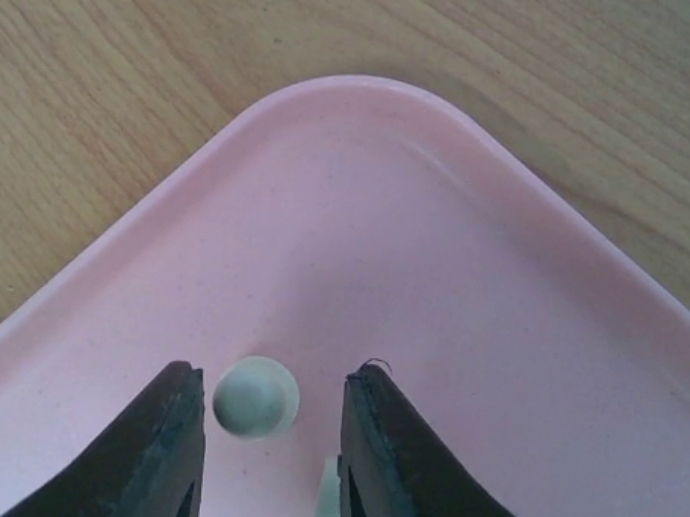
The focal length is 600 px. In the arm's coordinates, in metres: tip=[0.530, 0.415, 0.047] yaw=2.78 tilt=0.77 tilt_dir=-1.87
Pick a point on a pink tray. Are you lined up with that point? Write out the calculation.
Pink tray: at (353, 225)
Going straight down, the gripper lands at: (285, 393)
Offset right in the image: about 0.014 m
Offset up in the image: about 0.034 m
Image right, in the arm's axes = (cos(yaw), sin(yaw)) = (cos(2.78), sin(2.78)) = (-0.935, 0.354)
Image up, in the arm's axes = (-sin(yaw), cos(yaw)) = (-0.354, -0.935)
Move = offset right * image right + offset up * image up = 0.014 * (-0.935, 0.354) + 0.034 * (-0.354, -0.935) = (-0.025, -0.027) m
New position = tip + move = (0.530, 0.415) + (-0.025, -0.027) = (0.505, 0.388) m
Distance to move = sqrt((-0.025)^2 + (-0.027)^2) = 0.037 m
Lined up (within 0.02 m)? 0.037 >= 0.02, so no
